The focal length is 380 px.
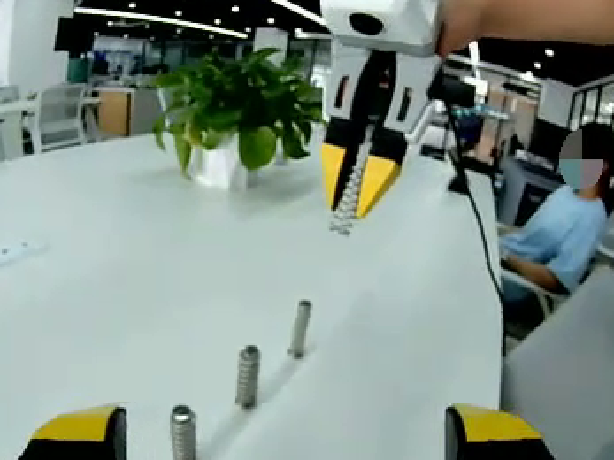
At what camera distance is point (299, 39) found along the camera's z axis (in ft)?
18.430

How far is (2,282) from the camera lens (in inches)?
13.06

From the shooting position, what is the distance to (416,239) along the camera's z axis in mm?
683

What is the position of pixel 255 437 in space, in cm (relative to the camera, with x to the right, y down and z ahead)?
(-3.5, 15.1, 24.2)

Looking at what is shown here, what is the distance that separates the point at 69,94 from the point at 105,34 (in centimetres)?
402.9

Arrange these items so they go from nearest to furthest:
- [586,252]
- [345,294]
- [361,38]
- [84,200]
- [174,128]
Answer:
[361,38]
[345,294]
[84,200]
[174,128]
[586,252]

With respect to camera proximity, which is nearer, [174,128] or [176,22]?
[174,128]

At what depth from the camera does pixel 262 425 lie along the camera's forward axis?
0.833ft

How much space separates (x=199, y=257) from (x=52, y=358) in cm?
24.9

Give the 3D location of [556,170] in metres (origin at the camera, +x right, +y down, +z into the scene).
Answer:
(2.146, -0.533, 2.677)

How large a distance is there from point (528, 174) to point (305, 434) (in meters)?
2.963

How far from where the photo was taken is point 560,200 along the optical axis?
106.4 cm

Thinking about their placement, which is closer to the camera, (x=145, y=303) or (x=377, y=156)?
(x=377, y=156)

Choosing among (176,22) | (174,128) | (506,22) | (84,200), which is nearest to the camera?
(506,22)

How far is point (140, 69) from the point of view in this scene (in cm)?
565.6

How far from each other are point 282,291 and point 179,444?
26.2cm

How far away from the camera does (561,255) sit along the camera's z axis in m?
0.964

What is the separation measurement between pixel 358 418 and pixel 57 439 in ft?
0.825

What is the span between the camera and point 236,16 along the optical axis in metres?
5.617

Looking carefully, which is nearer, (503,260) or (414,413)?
(414,413)

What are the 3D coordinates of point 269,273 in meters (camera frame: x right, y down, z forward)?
(-0.047, 0.055, 0.476)

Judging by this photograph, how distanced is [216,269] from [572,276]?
1.023 metres

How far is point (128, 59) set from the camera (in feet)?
18.215
